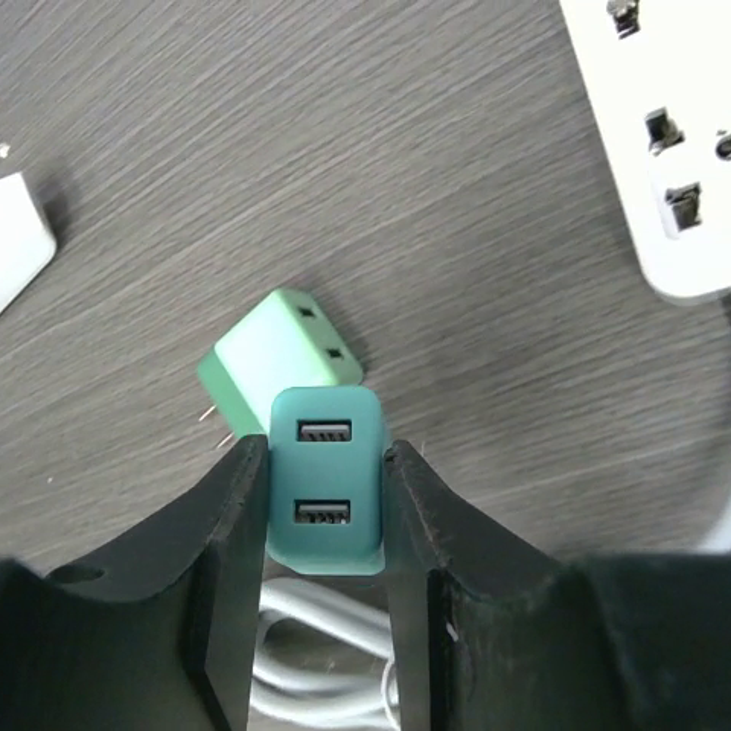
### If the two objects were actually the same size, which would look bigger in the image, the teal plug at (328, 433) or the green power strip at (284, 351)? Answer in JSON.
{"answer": "the teal plug"}

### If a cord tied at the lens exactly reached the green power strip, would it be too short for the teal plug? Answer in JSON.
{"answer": "no"}

